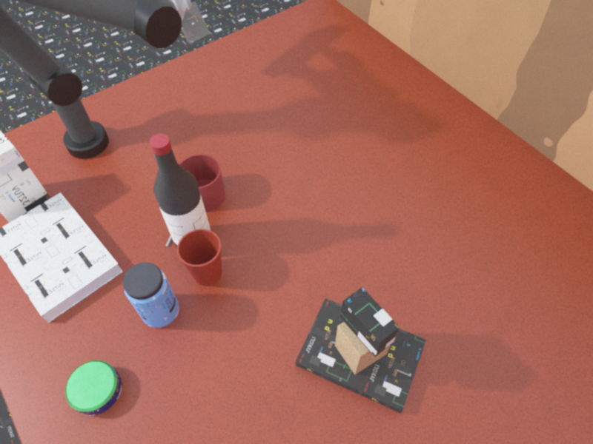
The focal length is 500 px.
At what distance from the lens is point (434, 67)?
129.4 cm

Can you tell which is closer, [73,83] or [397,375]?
[397,375]

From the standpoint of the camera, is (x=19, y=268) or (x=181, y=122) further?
(x=181, y=122)

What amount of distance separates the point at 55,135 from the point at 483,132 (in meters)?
1.021

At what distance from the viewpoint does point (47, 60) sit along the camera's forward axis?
957 mm

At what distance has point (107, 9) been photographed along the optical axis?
2.657ft

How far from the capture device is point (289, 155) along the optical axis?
115.1 centimetres

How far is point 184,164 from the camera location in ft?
3.420

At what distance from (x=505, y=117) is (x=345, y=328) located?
703 millimetres

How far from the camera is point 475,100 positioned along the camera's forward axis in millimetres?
1233

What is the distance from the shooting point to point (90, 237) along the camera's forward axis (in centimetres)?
99.5

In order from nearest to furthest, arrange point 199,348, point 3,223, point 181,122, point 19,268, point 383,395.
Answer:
1. point 383,395
2. point 199,348
3. point 19,268
4. point 3,223
5. point 181,122

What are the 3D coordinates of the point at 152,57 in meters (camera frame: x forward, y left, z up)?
(2.737, 0.789, 0.903)

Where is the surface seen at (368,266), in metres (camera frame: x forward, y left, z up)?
(0.989, -0.141, -0.087)

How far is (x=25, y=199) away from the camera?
1.034 metres

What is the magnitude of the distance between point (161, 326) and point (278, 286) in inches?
8.99

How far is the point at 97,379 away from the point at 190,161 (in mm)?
459
